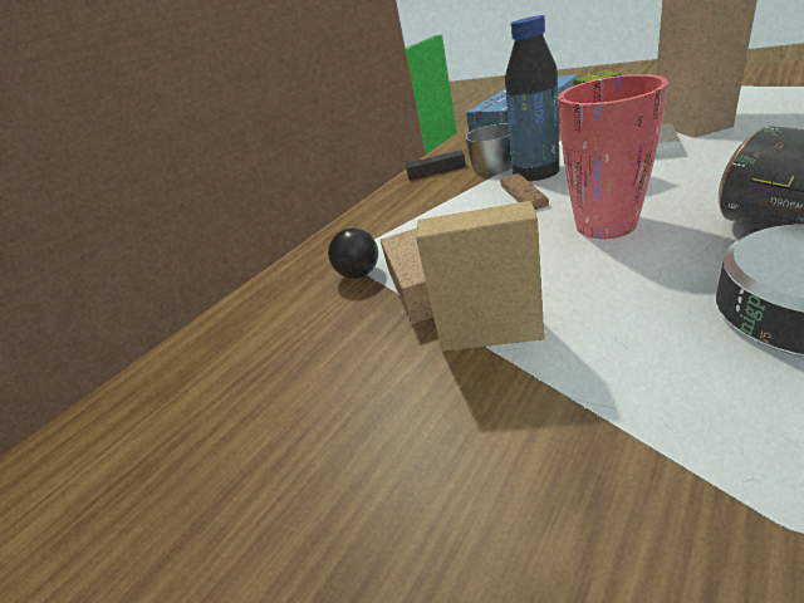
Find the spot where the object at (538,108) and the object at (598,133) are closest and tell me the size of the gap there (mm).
About 87 mm

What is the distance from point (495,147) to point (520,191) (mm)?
About 82 mm

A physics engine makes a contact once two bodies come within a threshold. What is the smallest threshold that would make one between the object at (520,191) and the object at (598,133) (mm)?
About 38 mm

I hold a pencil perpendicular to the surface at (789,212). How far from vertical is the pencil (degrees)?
About 84°

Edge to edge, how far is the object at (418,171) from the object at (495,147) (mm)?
About 9 mm

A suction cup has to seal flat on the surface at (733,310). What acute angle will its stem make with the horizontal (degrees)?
About 0°

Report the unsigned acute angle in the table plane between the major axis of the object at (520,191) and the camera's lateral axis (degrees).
About 81°

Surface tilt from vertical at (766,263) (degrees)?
About 90°

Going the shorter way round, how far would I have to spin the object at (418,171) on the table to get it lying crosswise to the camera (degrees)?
About 4°

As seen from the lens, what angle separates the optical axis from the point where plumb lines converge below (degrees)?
About 56°

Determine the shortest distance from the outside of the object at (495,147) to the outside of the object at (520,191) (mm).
About 34 mm

